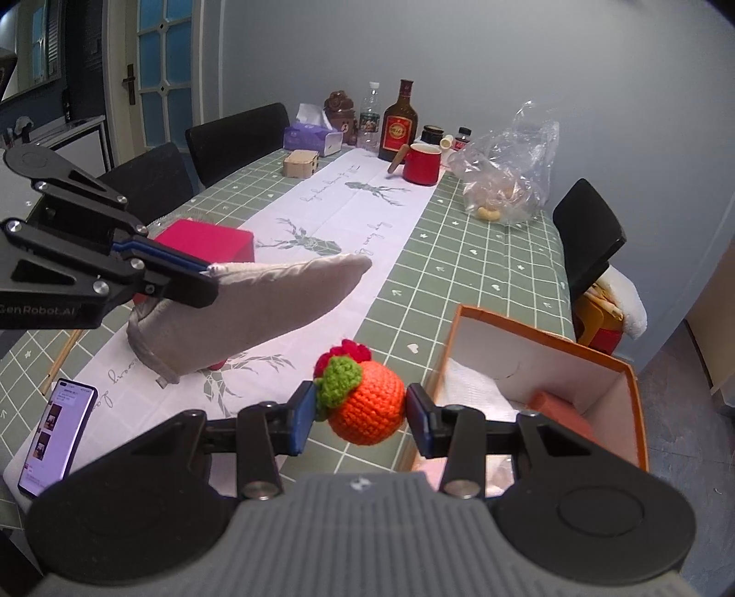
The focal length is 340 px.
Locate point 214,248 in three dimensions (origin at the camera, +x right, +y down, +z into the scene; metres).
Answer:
(-0.159, -0.066, 0.344)

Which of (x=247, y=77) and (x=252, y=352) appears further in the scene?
(x=247, y=77)

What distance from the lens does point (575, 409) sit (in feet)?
1.082

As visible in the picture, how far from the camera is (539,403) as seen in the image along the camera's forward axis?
32.8cm

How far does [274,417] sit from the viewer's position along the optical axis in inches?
4.05

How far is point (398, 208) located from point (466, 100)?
512mm

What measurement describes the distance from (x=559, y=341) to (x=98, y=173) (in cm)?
218.2

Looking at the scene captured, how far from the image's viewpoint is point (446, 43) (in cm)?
77.5

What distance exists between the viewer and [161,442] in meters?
0.073

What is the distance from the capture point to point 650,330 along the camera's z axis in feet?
3.647

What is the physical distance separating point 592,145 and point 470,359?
36.84 inches

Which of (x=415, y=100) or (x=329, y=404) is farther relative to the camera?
(x=415, y=100)

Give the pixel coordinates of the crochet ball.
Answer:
(365,404)

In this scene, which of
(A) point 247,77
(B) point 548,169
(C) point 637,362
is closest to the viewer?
(B) point 548,169

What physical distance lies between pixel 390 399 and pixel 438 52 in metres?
1.069

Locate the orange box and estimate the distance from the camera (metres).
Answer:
[547,340], 0.308 metres

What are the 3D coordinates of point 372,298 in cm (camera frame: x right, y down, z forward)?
(1.5, -1.5, 48.9)

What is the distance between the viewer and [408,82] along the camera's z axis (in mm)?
773

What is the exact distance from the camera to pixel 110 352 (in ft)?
1.171
